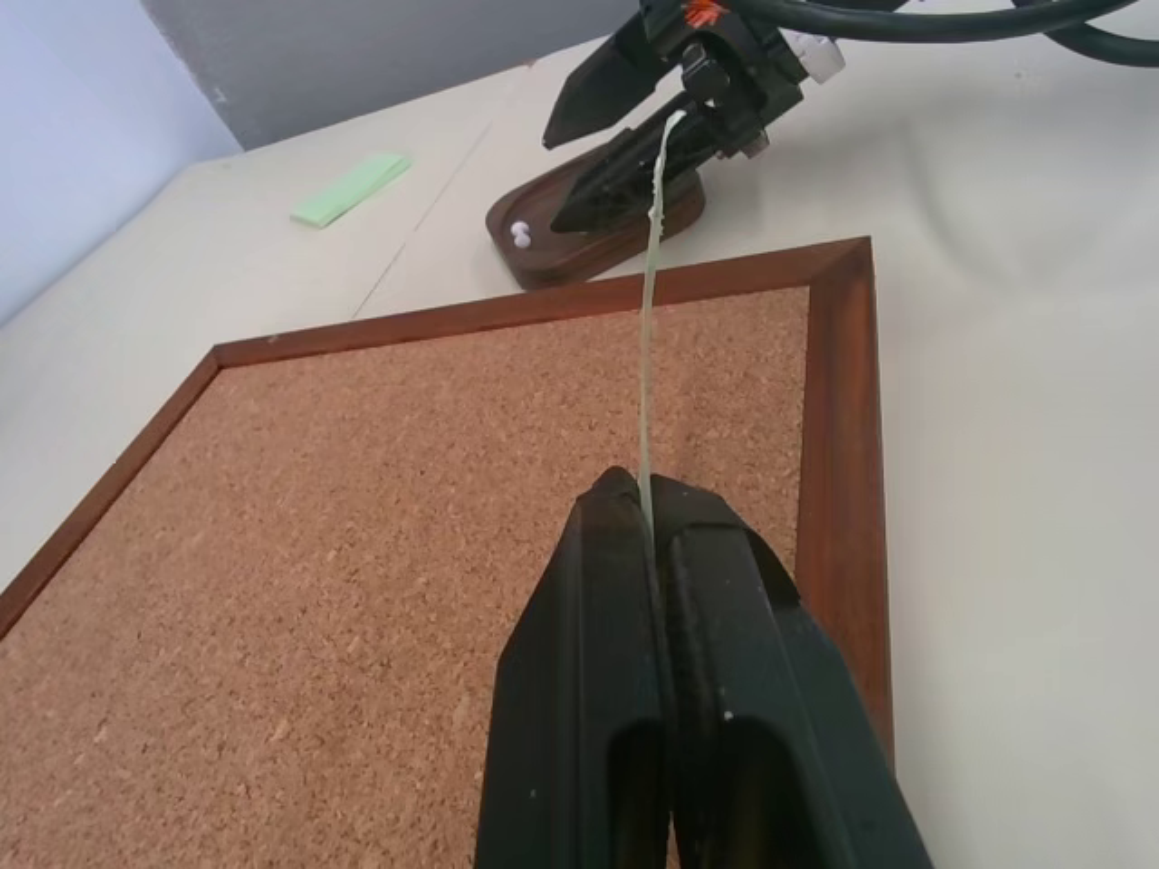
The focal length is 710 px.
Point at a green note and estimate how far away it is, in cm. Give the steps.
Pixel: (381, 171)
Endpoints: (302, 222), (400, 156)
Size in the image = sqrt((400 - 302)**2 + (222 - 156)**2) = 118 px
Actual size ~ 8.3 cm
Distance = focal length * actual size / size in the image = 710 * 8.3 / 118 = 49.9 cm
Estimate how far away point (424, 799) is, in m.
0.145
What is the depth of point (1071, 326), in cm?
18.8
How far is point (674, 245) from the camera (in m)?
0.284
